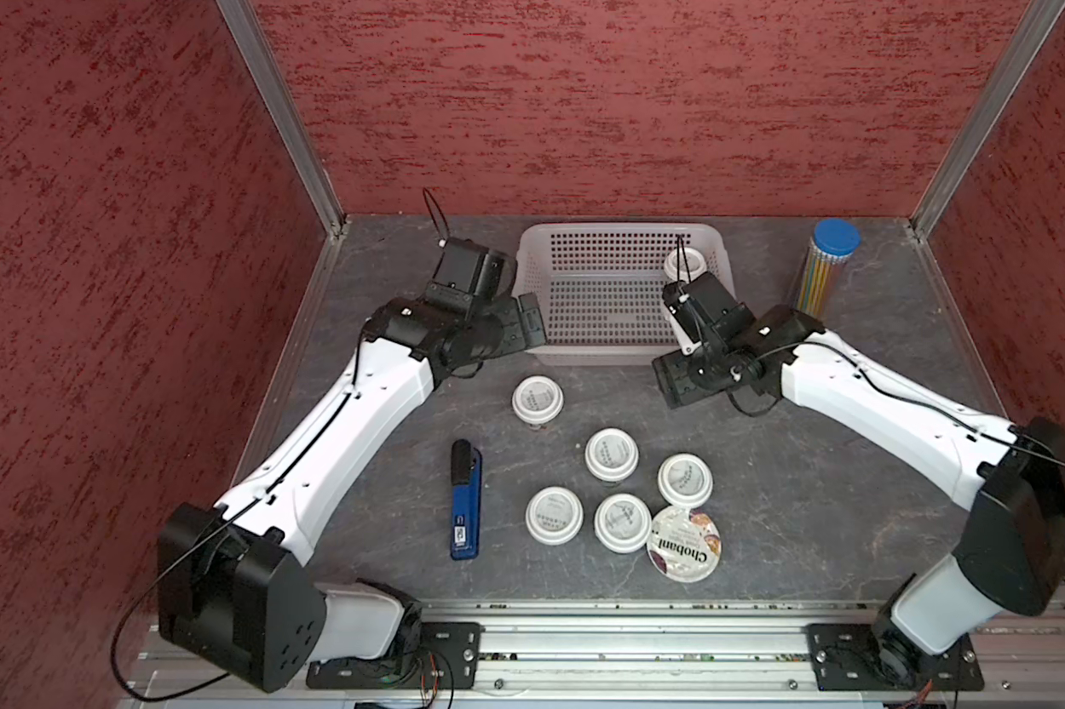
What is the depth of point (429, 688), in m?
0.73
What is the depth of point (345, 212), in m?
1.26
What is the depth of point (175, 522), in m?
0.41
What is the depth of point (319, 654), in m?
0.53
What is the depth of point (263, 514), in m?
0.42
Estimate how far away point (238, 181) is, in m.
0.95
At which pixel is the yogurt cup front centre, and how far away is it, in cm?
(622, 521), 80.0 cm
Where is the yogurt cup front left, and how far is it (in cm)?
(555, 516), 80.3 cm
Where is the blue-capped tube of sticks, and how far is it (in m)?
(833, 240), 0.936 m
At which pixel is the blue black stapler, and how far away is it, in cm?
(466, 460), 87.3 cm
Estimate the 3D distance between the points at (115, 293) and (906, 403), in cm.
84.2
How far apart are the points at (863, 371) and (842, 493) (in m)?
0.44
